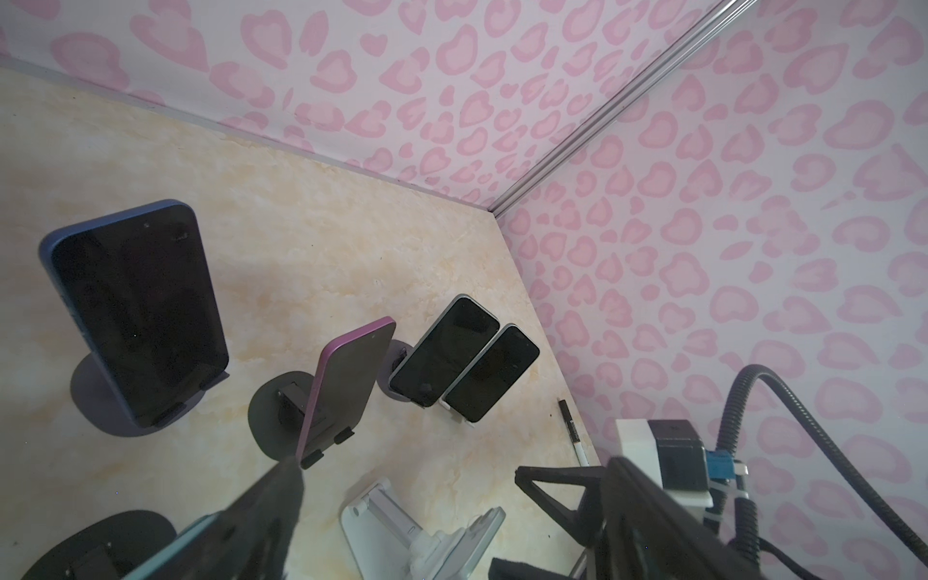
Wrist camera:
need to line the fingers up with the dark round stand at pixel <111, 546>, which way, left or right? left
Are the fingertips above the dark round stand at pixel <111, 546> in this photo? yes
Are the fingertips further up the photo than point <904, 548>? yes
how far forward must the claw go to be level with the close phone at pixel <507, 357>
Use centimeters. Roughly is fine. 32 cm
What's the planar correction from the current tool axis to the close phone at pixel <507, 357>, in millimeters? 85 mm to the right; 204 mm down
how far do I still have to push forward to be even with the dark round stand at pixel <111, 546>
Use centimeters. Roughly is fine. 7 cm
